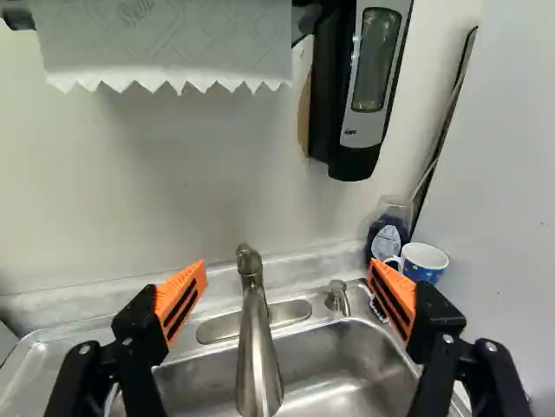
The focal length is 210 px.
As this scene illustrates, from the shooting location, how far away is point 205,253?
48.0cm

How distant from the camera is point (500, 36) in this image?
12.05 inches

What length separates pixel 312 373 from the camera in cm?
50.7

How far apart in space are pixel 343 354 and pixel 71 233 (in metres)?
0.635

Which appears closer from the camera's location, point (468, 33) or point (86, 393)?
point (86, 393)

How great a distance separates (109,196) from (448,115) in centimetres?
69.9

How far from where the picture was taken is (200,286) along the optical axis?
17.6 centimetres

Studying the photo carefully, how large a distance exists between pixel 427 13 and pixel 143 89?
493 mm

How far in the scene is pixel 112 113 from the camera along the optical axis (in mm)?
315

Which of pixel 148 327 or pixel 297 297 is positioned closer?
pixel 148 327

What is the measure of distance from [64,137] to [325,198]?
0.481 metres

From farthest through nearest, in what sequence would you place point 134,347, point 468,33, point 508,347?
point 468,33, point 508,347, point 134,347

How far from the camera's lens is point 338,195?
0.496 metres

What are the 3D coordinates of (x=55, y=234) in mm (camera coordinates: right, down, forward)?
(-428, 34, 374)

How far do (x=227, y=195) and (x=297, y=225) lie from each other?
0.599ft

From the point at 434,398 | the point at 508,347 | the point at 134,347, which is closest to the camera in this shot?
the point at 434,398

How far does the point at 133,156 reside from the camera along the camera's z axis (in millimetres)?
350

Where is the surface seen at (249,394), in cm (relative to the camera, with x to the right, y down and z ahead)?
(-3.6, 17.7, 20.4)

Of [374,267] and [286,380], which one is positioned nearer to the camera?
[374,267]

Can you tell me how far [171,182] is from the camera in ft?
1.266

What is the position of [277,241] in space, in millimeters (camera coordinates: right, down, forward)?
(-20, 63, 520)

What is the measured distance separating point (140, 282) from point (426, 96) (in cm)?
73.0

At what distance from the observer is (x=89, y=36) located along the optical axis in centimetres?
14.7
